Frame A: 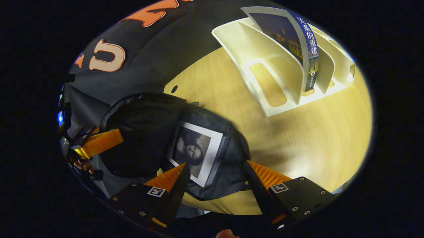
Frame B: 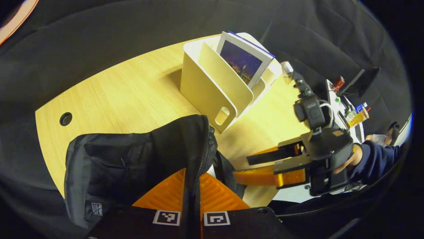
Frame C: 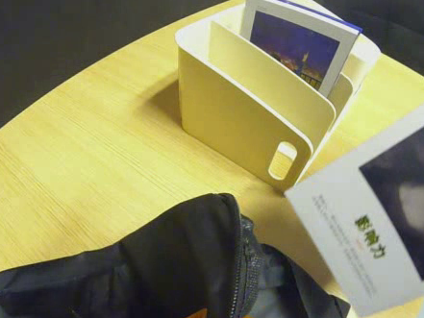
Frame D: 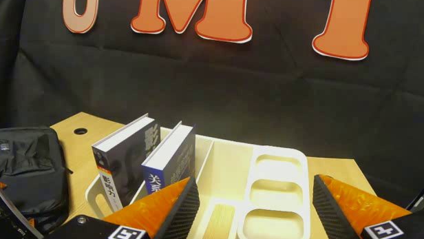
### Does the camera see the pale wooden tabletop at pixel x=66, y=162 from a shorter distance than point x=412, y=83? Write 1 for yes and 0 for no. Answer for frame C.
1

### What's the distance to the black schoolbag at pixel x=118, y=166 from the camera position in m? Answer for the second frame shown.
0.272 m

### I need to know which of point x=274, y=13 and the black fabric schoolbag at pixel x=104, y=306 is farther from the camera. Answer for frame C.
point x=274, y=13

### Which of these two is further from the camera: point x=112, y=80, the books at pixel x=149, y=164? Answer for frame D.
point x=112, y=80

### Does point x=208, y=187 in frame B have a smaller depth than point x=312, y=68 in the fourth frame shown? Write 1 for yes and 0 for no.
1

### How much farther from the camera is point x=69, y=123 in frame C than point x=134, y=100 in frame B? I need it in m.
0.091 m

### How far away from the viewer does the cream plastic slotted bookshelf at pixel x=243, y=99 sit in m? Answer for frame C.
0.366 m

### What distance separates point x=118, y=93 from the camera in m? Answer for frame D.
0.768 m

